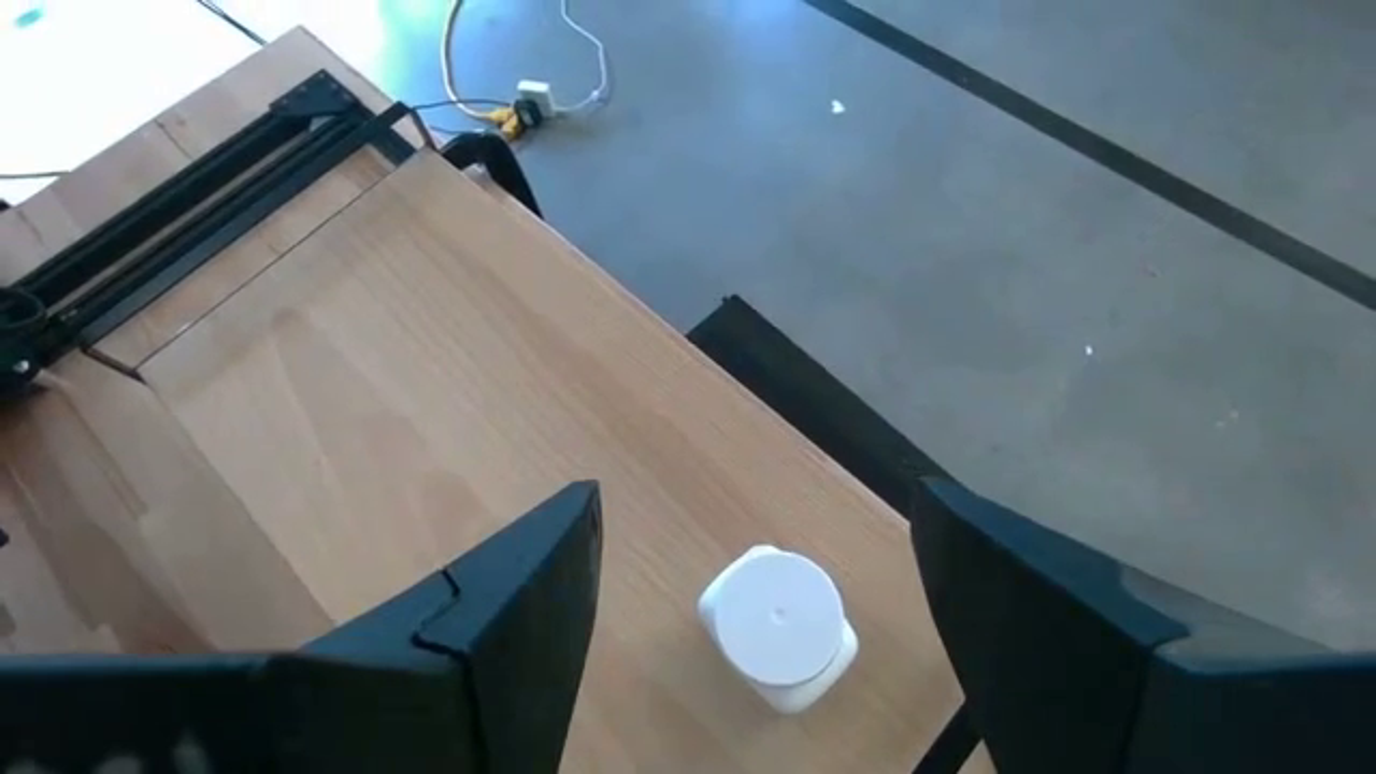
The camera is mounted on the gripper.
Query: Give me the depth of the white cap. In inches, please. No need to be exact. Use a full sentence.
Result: The white cap has a depth from the camera of 8 in.
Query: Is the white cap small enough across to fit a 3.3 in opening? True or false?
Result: true
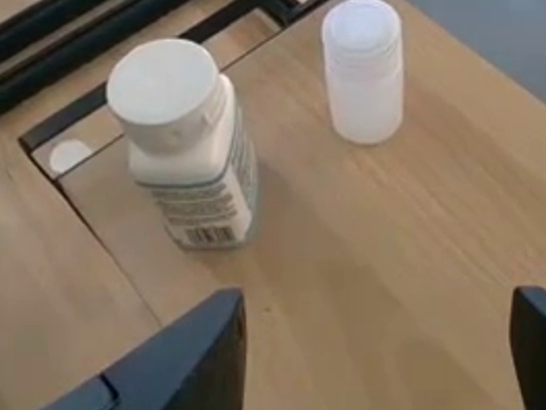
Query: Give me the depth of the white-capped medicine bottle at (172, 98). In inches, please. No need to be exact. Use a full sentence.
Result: The white-capped medicine bottle at (172, 98) has a depth from the camera of 9 in.
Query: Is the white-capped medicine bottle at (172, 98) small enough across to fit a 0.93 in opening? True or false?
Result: false
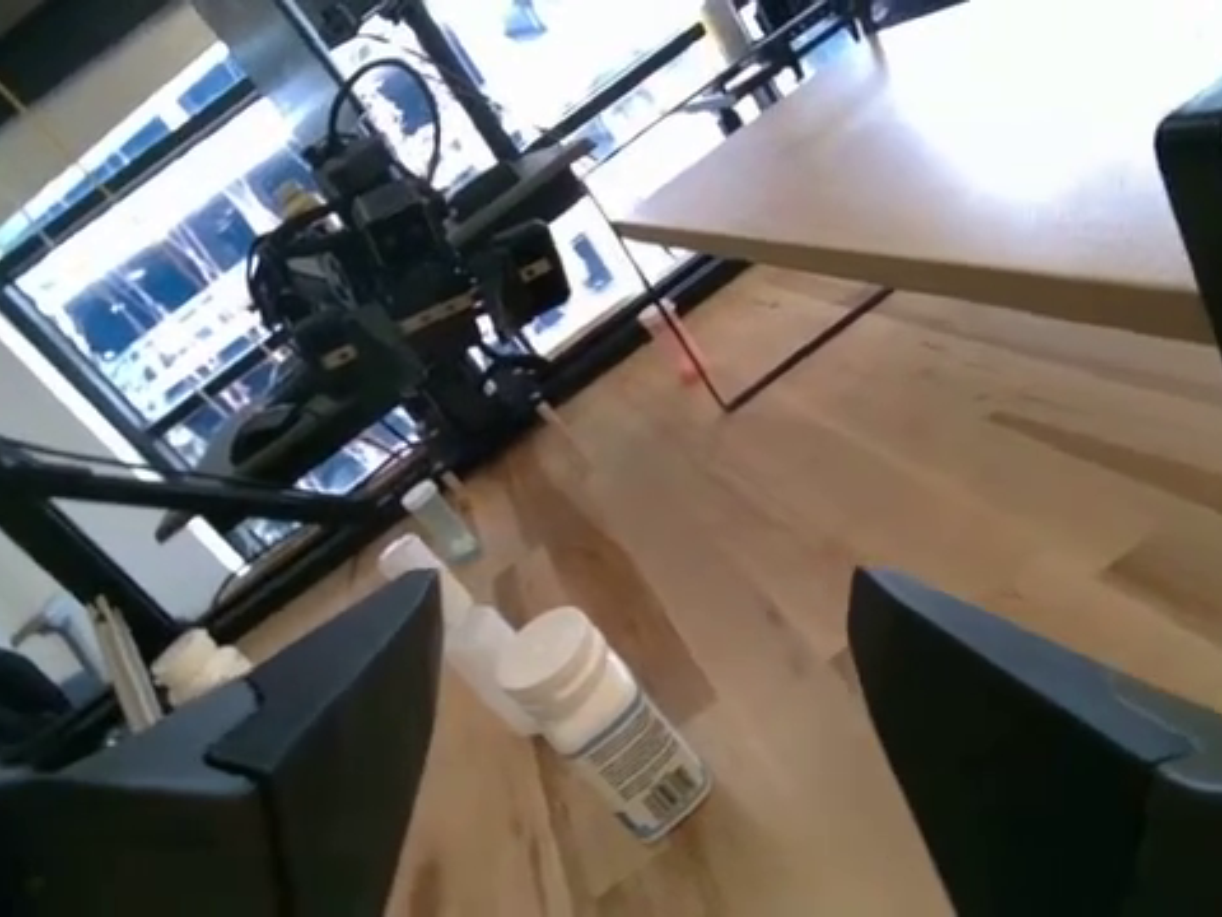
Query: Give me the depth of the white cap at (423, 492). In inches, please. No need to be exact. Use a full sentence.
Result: The white cap at (423, 492) has a depth from the camera of 23 in.
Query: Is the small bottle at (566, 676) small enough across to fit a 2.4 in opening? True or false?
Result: true
